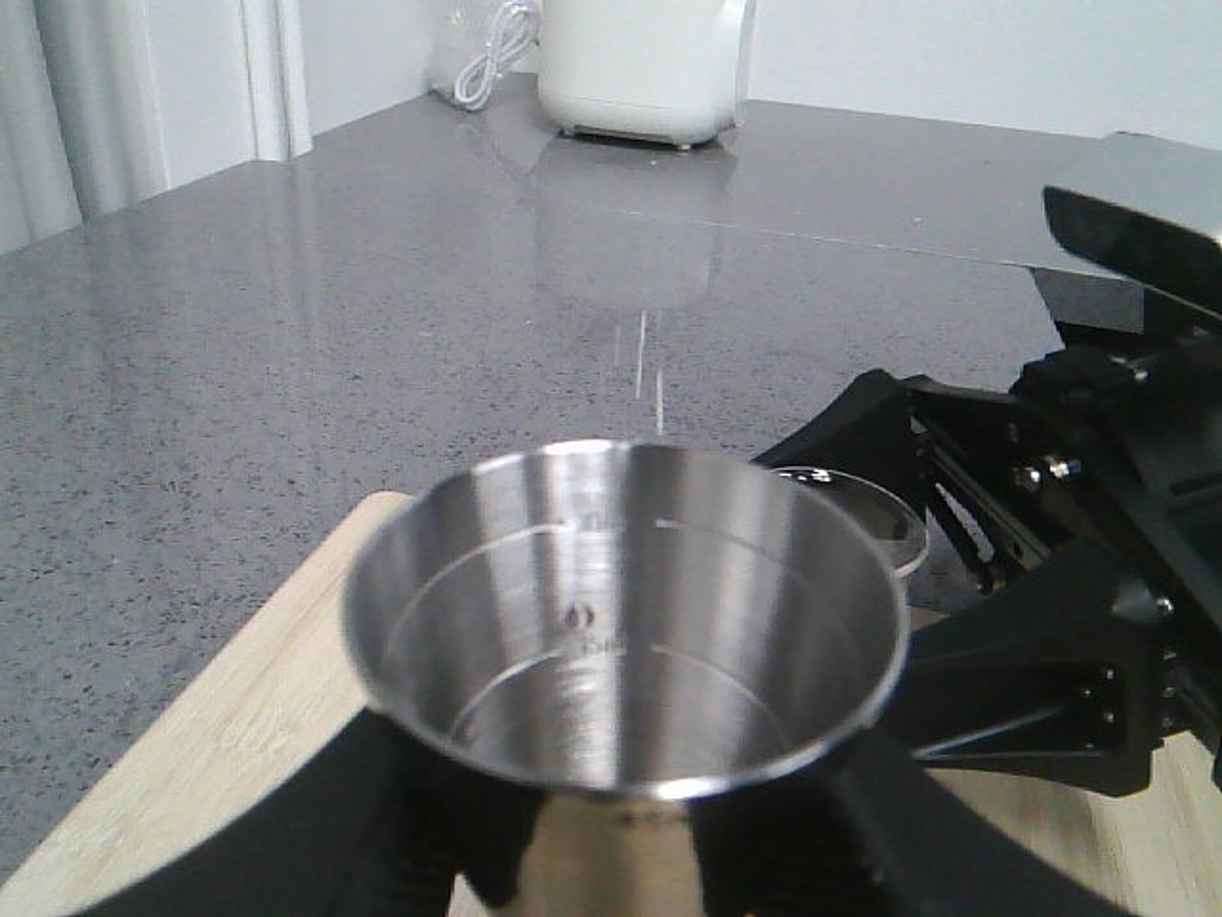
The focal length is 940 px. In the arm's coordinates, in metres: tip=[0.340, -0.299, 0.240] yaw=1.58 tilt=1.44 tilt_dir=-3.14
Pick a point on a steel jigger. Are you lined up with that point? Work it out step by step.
Steel jigger: pixel (621, 621)
Going straight down, the gripper lands at: (608, 688)
Gap right in the image ≈ 0.001 m
Gap up in the image ≈ -0.006 m (as if seen from straight overhead; perspective puts the point's pixel above the landing spot)
Image right, in the arm's axes = (cos(yaw), sin(yaw)) = (cos(1.58), sin(1.58)) = (-0.009, 1.000)
Image up, in the arm's axes = (-sin(yaw), cos(yaw)) = (-1.000, -0.009)
Move = gap right × image right + gap up × image up = 0.001 × (-0.009, 1.000) + (-0.006) × (-1.000, -0.009) = (0.006, 0.001) m
Goal = tip + move = (0.340, -0.299) + (0.006, 0.001) = (0.346, -0.298) m
Length of the move = √(0.006² + 0.001²) = 0.006 m
Lined up (within 0.02 m)? 0.006 < 0.02, so yes
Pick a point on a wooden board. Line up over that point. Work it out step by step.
Wooden board: pixel (210, 765)
Going straight down, the gripper lands at: (608, 688)
Gap right in the image ≈ -0.092 m
Gap up in the image ≈ 0.080 m (as if seen from straight overhead; perspective puts the point's pixel below the landing spot)
Image right, in the arm's axes = (cos(yaw), sin(yaw)) = (cos(1.58), sin(1.58)) = (-0.009, 1.000)
Image up, in the arm's axes = (-sin(yaw), cos(yaw)) = (-1.000, -0.009)
Move = gap right × image right + gap up × image up = -0.092 × (-0.009, 1.000) + 0.080 × (-1.000, -0.009) = (-0.079, -0.093) m
Goal = tip + move = (0.340, -0.299) + (-0.079, -0.093) = (0.261, -0.392) m
Length of the move = √((-0.079)² + (-0.093)²) = 0.122 m
Already lined up (within 0.02 m)? 0.122 ≥ 0.02, so no
